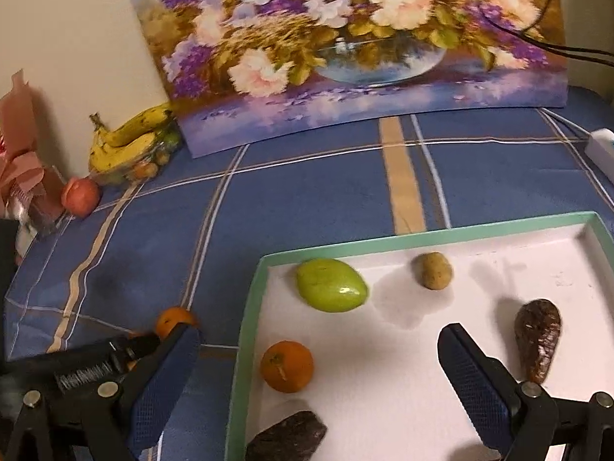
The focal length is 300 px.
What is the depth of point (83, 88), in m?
0.420
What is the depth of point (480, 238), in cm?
20.7
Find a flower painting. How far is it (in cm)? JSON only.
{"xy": [347, 16], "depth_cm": 29.0}
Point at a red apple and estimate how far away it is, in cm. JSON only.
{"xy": [80, 195], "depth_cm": 43.5}
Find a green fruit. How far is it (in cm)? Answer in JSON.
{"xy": [331, 284], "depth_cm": 20.0}
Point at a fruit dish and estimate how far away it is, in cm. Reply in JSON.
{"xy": [128, 139], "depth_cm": 43.3}
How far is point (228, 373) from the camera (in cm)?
21.3
